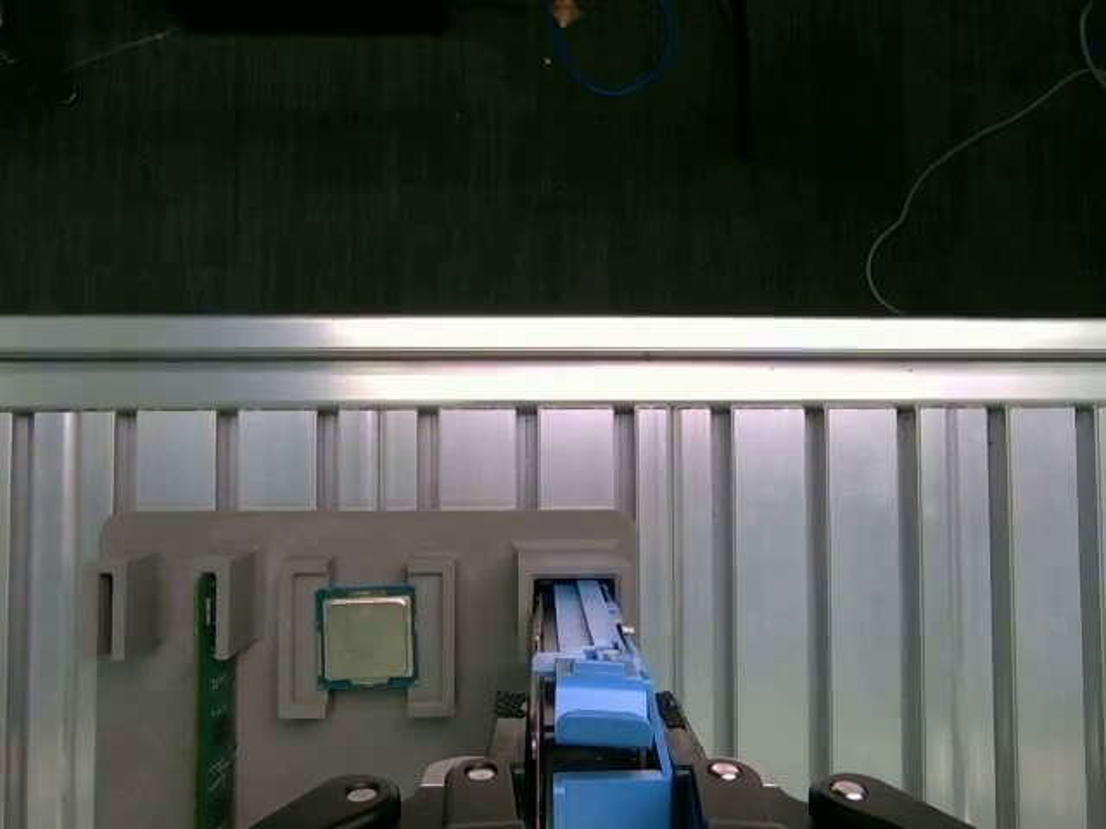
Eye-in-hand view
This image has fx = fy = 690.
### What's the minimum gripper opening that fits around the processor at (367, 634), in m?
Roughly 0.035 m

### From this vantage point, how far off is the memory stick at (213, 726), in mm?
Roughly 243 mm

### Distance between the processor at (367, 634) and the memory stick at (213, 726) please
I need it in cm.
Roughly 6.3 cm

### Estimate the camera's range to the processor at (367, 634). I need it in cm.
Roughly 24.8 cm

